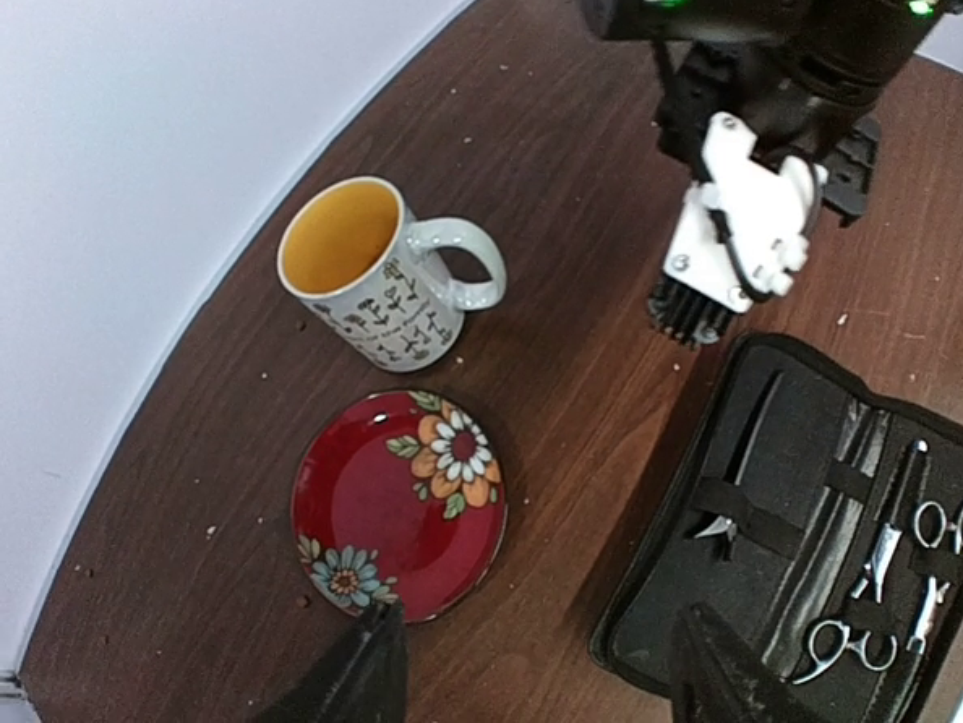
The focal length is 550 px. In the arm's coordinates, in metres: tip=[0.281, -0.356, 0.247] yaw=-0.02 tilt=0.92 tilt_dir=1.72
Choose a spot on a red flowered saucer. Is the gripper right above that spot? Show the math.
Red flowered saucer: pixel (398, 500)
Going straight down, the gripper lands at: (619, 617)
Gap right in the image ≈ -0.147 m
Gap up in the image ≈ 0.074 m
Image right, in the arm's axes = (cos(yaw), sin(yaw)) = (cos(-0.02), sin(-0.02)) = (1.000, -0.020)
Image up, in the arm's axes = (-sin(yaw), cos(yaw)) = (0.020, 1.000)
Move = gap right × image right + gap up × image up = -0.147 × (1.000, -0.020) + 0.074 × (0.020, 1.000) = (-0.146, 0.077) m
Target = tip + move = (0.281, -0.356) + (-0.146, 0.077) = (0.135, -0.279) m
Distance to move = √((-0.146)² + 0.077²) = 0.165 m
Lined up (within 0.02 m)? 0.165 ≥ 0.02, so no
